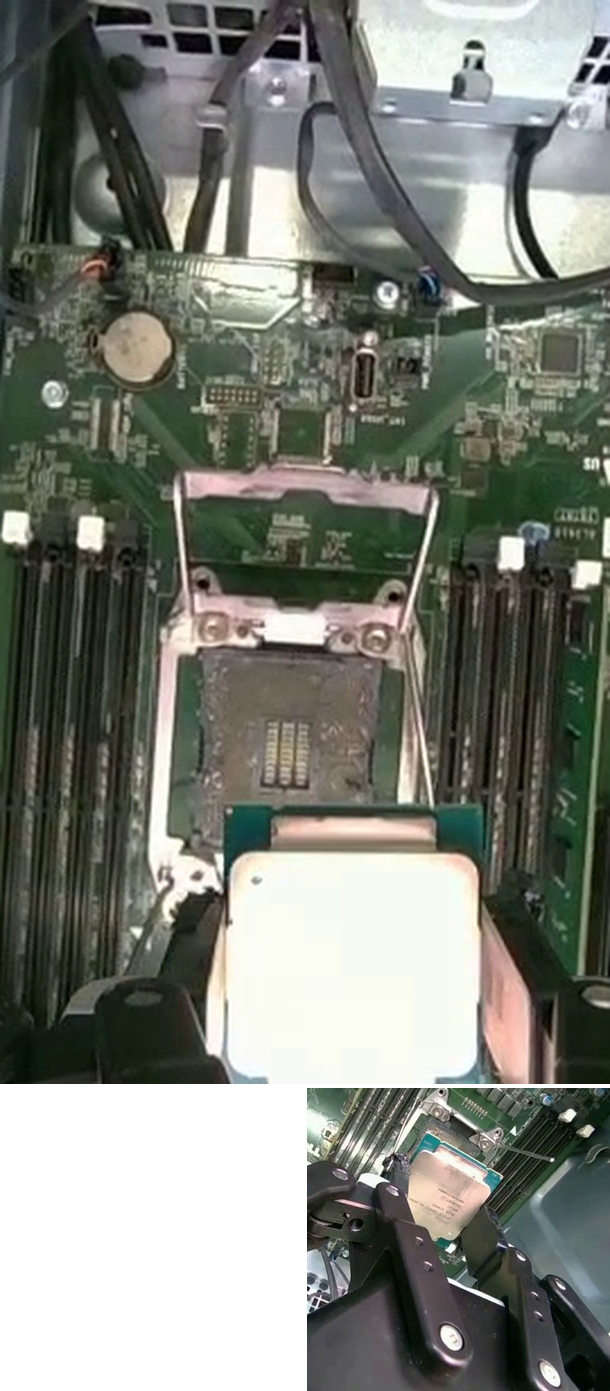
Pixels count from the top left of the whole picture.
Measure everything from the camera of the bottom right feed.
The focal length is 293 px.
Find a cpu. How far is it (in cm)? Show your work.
Pixel: (453, 1187)
Endpoints: (409, 1172), (476, 1212)
Size in pixels = sqrt((476 - 409)^2 + (1212 - 1172)^2) = 78 px
Physical size ≈ 4.2 cm
Distance = focal length * physical size / size in pixels = 293 * 4.2 / 78 = 15.8 cm
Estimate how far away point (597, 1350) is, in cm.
9.2
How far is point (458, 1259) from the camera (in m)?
0.31
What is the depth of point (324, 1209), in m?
0.10
